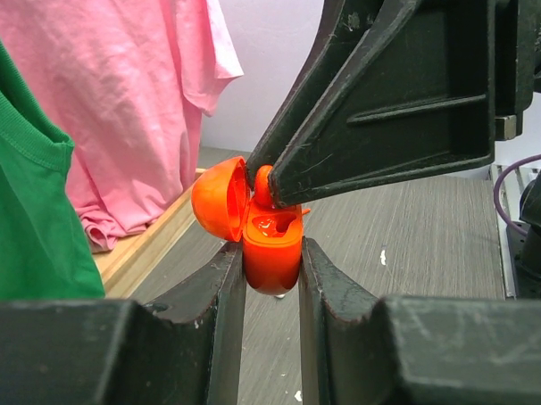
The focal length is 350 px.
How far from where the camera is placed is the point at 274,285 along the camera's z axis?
120 mm

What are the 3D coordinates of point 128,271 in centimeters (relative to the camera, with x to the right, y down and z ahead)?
(-19.2, 9.3, 47.3)

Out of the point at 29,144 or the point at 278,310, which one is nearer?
the point at 29,144

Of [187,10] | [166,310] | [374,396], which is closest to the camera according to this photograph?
[374,396]

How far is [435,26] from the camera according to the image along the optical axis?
119 mm

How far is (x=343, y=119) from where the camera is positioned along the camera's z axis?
0.390 ft

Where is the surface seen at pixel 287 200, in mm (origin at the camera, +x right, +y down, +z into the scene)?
(6, -1, 120)

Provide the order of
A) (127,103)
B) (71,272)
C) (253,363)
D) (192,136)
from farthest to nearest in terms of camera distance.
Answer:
(192,136) > (127,103) > (253,363) > (71,272)

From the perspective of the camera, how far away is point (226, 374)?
8.6 cm

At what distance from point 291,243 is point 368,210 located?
519mm

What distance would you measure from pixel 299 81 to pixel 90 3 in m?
0.45

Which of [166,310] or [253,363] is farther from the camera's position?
[253,363]

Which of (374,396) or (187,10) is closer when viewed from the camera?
(374,396)

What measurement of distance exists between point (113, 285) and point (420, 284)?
39.8 cm

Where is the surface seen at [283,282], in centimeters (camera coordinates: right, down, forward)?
(0.4, 2.7, 12.0)

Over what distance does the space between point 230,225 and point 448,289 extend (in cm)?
41.7

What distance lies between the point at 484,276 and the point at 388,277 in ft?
0.41

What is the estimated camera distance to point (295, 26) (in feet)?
2.31

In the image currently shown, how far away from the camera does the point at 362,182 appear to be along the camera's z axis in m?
0.12

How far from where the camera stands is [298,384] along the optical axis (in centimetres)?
35.4

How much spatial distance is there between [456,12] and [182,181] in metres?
0.55

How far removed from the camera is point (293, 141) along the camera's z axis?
0.398 feet

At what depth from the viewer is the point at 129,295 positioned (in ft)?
1.57
